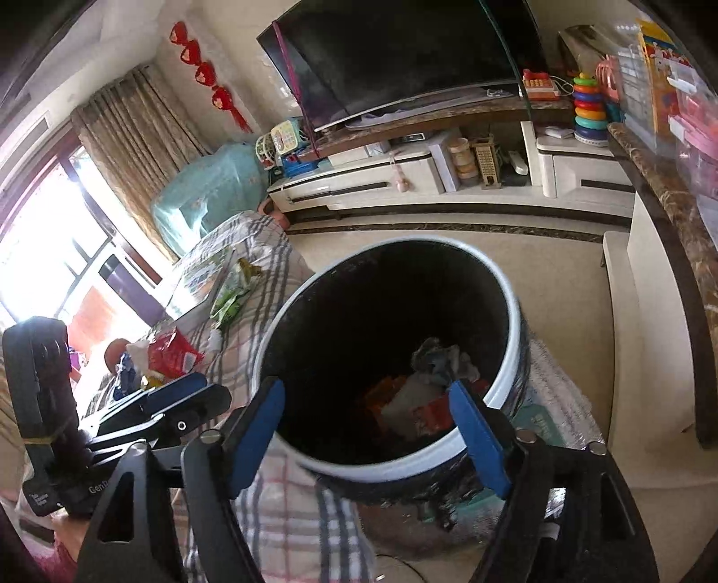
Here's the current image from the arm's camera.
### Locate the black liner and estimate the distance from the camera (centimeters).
[479, 314], 22 cm

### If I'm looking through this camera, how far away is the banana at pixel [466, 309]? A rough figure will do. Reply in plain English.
The camera can't see the banana from here.

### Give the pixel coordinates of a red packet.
[173, 352]

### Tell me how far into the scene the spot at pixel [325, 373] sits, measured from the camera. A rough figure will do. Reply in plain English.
The camera is 25 cm from the spot at pixel [325, 373].

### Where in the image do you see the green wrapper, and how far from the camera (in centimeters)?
[229, 294], 32 cm

